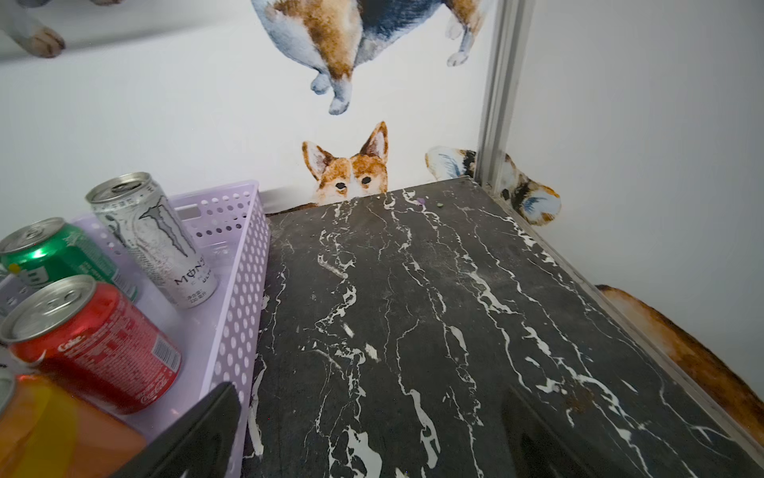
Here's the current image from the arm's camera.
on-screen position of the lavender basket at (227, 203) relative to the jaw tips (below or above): above
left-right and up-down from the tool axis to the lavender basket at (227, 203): 21 cm to the left, 4 cm down
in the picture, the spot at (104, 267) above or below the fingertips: above
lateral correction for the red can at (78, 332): left
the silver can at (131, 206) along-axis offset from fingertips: 17 cm
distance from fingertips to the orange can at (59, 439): 21 cm
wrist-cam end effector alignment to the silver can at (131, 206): 22 cm to the left, 0 cm up
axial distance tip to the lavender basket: 31 cm
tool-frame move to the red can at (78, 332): 21 cm to the left, 5 cm down, 8 cm forward
